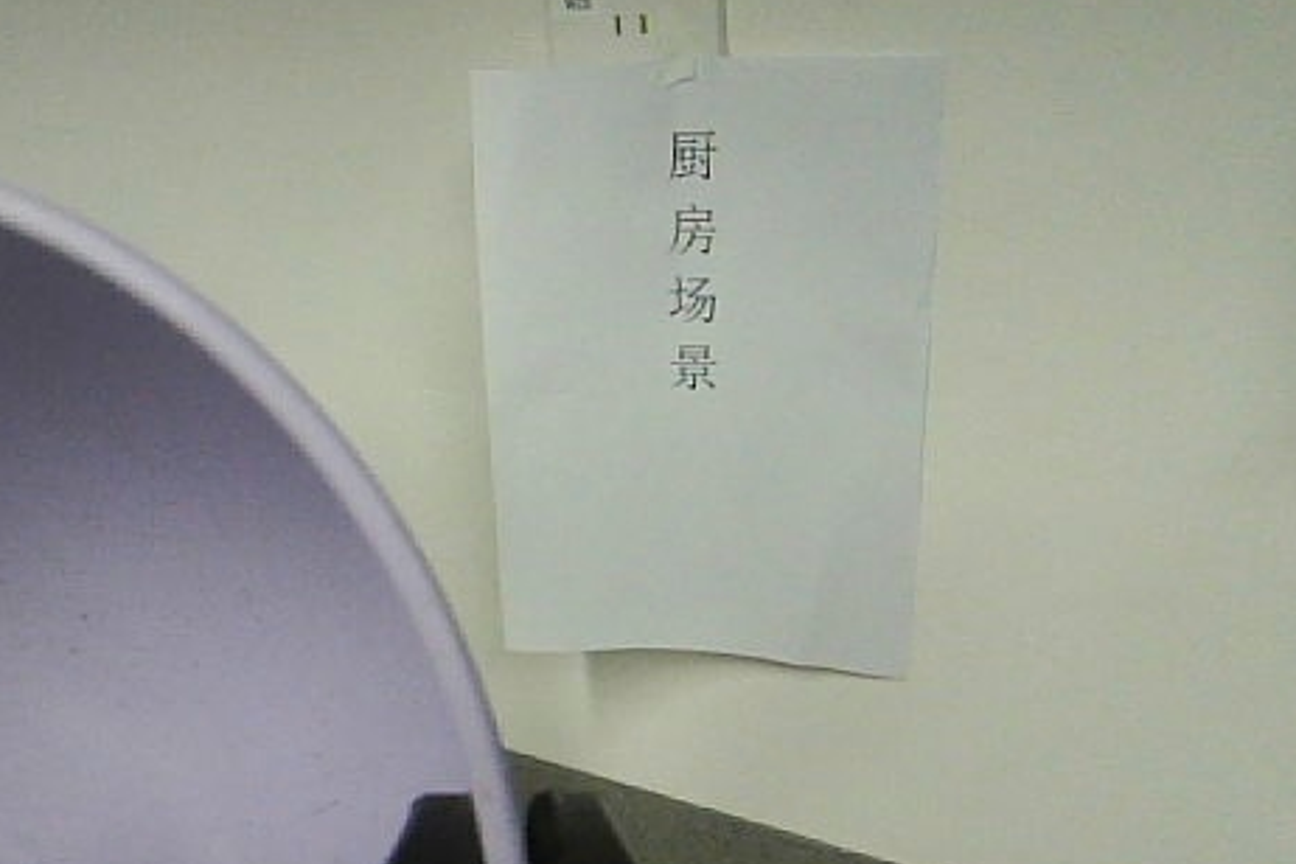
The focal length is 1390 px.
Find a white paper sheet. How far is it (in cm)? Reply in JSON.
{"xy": [711, 228], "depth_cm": 62.6}
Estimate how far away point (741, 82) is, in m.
0.60
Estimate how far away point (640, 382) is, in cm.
66.9
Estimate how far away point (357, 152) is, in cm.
74.0
